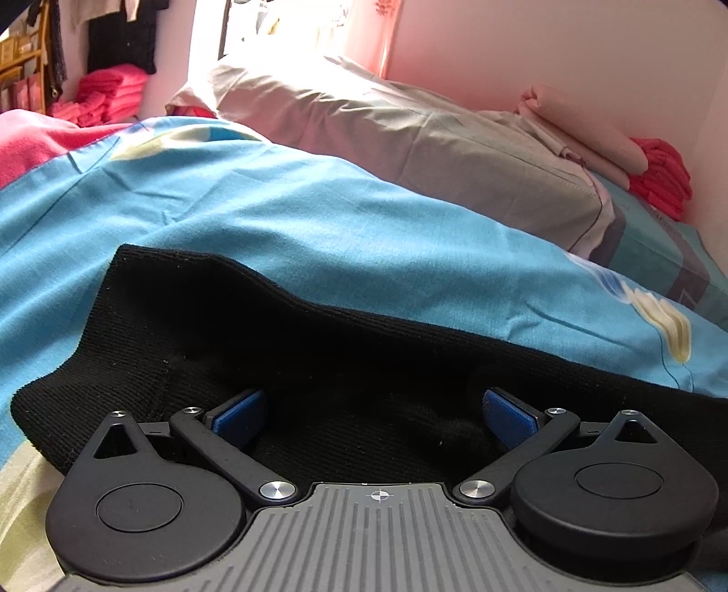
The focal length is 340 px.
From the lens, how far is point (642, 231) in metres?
0.64

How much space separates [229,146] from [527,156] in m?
0.66

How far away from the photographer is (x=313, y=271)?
7.62 inches

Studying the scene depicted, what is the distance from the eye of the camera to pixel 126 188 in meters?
0.21

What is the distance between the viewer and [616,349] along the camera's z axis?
22.2 centimetres

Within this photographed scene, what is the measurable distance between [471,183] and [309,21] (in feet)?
5.40

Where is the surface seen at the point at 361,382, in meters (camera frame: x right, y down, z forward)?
(-0.007, 0.034, 0.151)

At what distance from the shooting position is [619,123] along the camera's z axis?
919 millimetres

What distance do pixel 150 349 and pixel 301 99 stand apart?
67.5cm

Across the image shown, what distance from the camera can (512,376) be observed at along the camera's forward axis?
0.14 meters

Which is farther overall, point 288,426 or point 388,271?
point 388,271

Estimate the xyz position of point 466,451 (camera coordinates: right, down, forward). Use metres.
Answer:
(0.039, 0.063, 0.136)

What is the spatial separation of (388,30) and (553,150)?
766 mm

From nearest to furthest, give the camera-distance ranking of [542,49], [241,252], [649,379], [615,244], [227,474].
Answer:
[227,474], [241,252], [649,379], [615,244], [542,49]

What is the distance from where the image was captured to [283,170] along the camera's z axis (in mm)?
272

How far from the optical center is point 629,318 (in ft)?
0.83

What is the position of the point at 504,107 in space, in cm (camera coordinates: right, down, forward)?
(47.2, -74.0, 103.0)

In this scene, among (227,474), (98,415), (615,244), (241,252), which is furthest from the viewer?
(615,244)

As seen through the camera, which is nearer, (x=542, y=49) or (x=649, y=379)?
(x=649, y=379)

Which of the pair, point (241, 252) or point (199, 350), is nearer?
point (199, 350)

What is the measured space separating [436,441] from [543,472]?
8.4 centimetres

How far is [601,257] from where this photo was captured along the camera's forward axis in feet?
2.23

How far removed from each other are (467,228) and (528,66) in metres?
1.12
